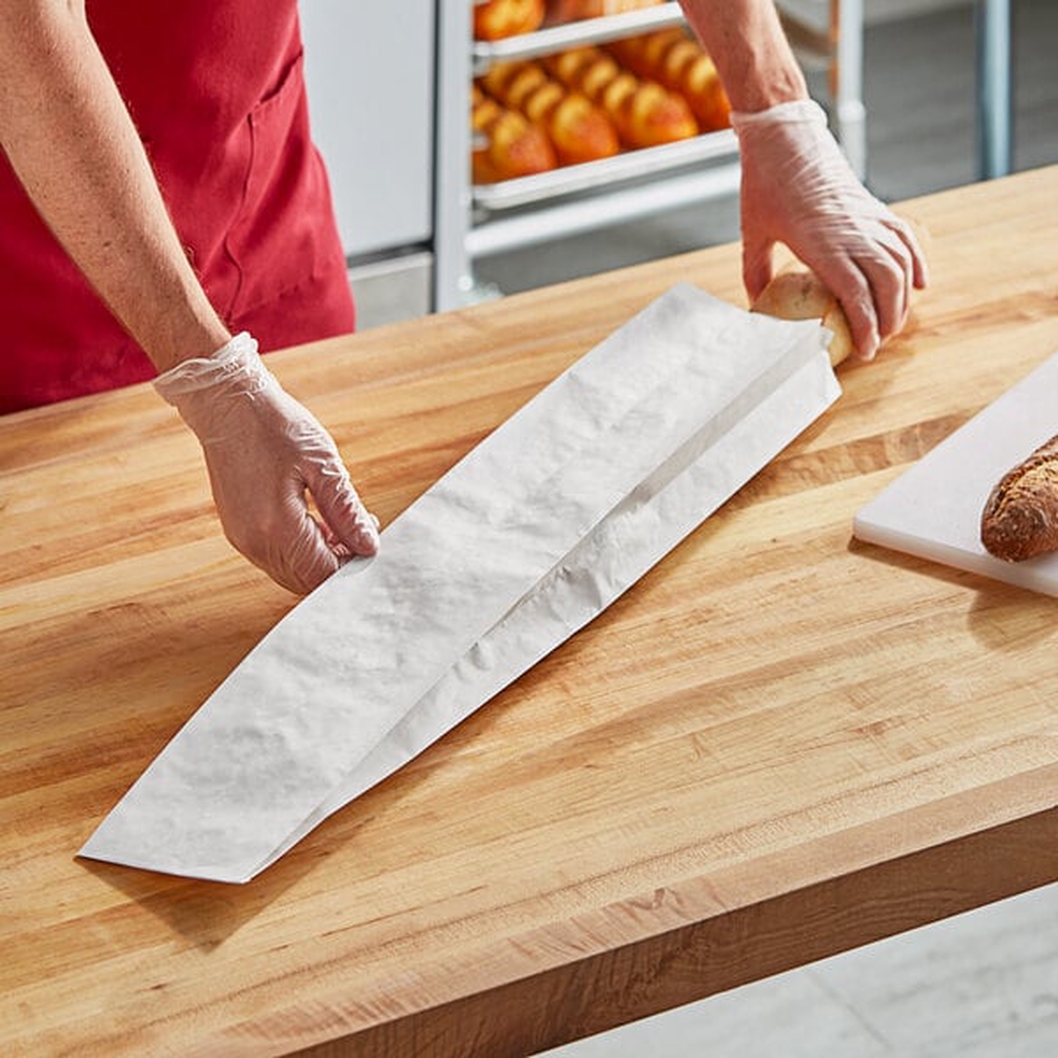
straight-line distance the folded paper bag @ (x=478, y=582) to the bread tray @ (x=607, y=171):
2.15 meters.
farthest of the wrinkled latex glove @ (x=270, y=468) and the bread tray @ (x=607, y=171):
The bread tray.
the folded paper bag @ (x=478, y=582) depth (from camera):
1.86 meters.
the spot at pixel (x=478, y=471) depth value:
1.98 meters.
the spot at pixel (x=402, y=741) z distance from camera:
1.76 meters.
